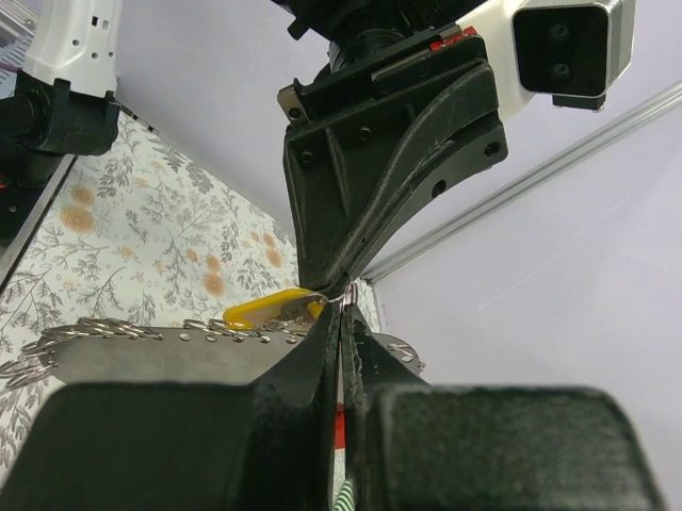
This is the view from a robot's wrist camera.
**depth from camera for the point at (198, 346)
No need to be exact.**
169 millimetres

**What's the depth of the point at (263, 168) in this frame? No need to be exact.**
862 millimetres

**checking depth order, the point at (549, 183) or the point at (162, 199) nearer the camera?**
The point at (162, 199)

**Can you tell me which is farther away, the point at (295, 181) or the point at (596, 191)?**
The point at (596, 191)

